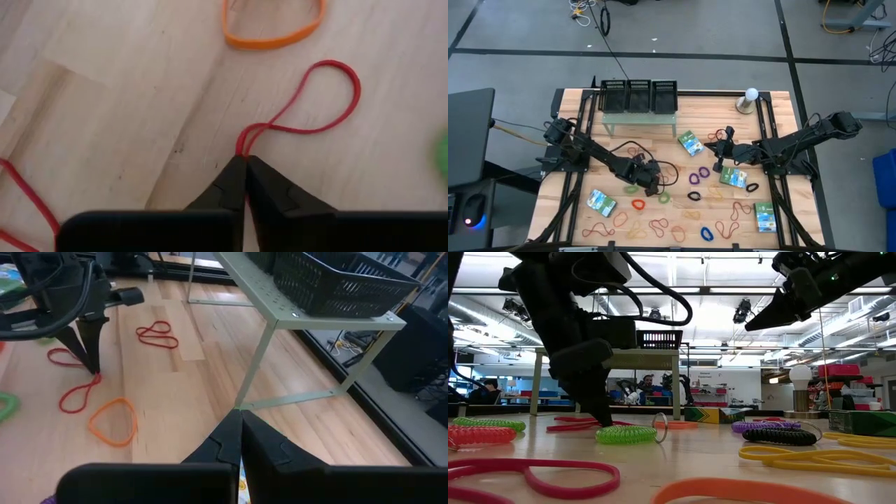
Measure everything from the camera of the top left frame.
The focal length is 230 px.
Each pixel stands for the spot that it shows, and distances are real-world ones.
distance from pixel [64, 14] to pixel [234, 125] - 11 centimeters
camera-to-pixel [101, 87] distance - 11 centimeters
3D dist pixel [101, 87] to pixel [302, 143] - 10 centimeters
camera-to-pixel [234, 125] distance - 11 centimeters
